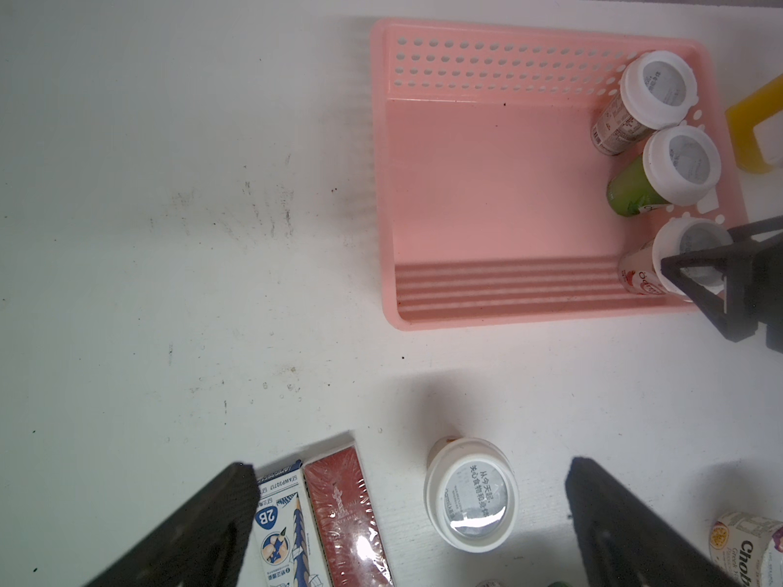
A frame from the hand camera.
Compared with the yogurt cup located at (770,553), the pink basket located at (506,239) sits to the left in the photo.
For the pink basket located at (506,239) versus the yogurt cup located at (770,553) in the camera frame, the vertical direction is up.
